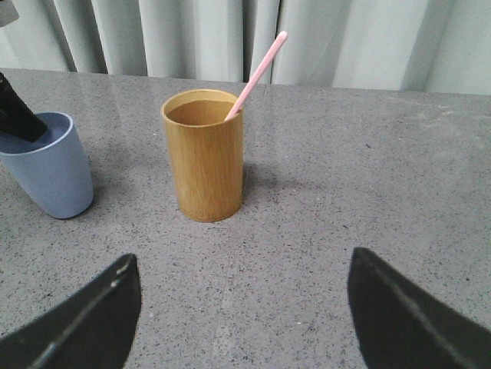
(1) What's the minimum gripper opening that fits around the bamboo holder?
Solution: Somewhere near 7.6 cm.
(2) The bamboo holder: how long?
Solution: It measures roughly 14.6 cm.
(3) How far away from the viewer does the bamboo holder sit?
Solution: Roughly 36.0 cm from the viewpoint.
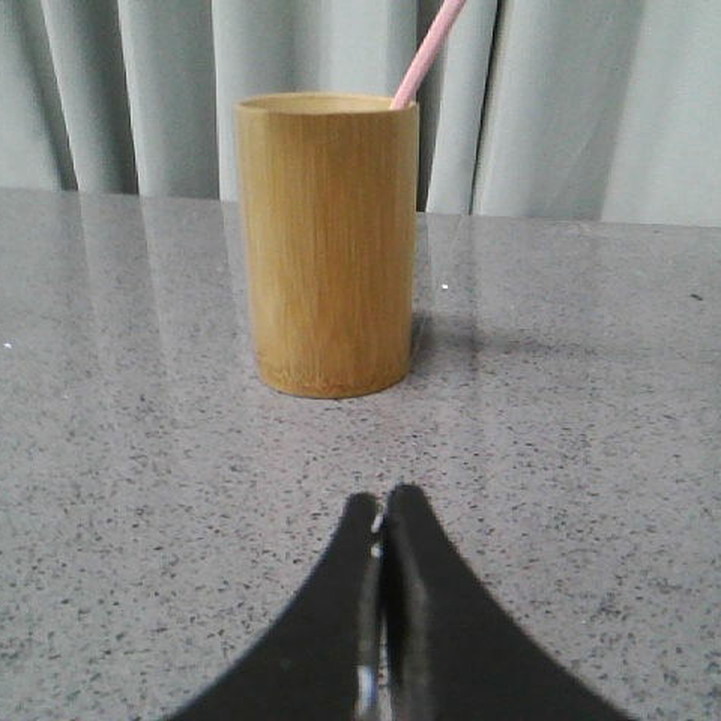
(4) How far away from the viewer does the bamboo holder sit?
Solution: Roughly 29.6 cm from the viewpoint.
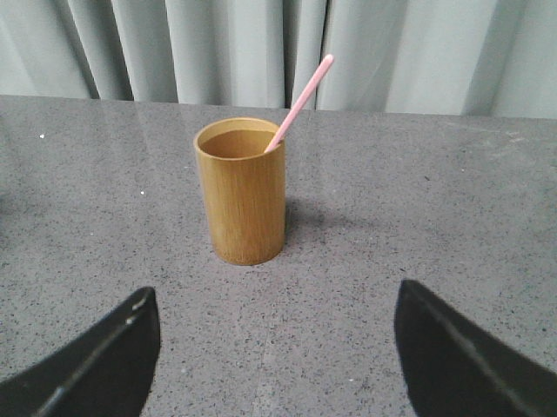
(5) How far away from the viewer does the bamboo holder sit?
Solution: Roughly 36.6 cm from the viewpoint.
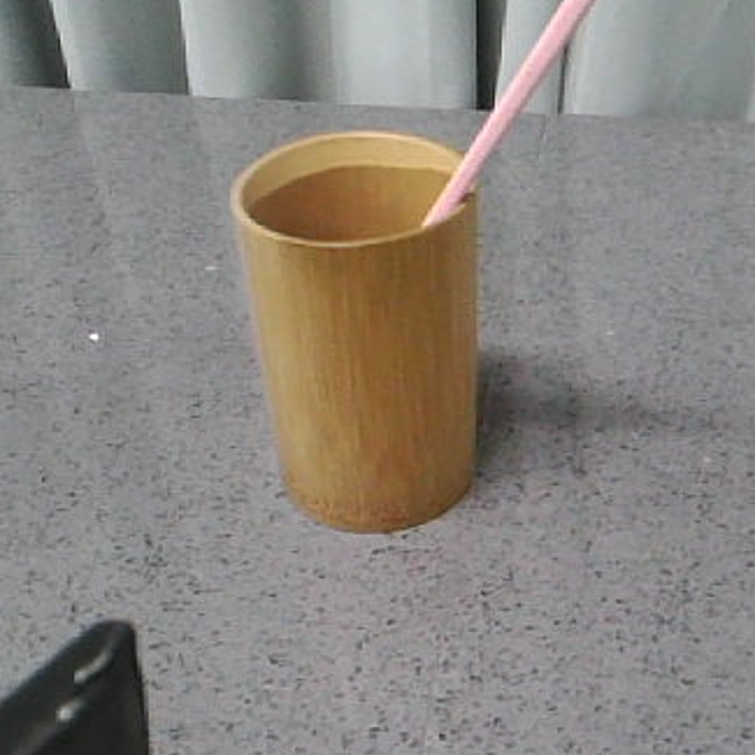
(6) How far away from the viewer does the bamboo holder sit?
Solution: Roughly 36.1 cm from the viewpoint.
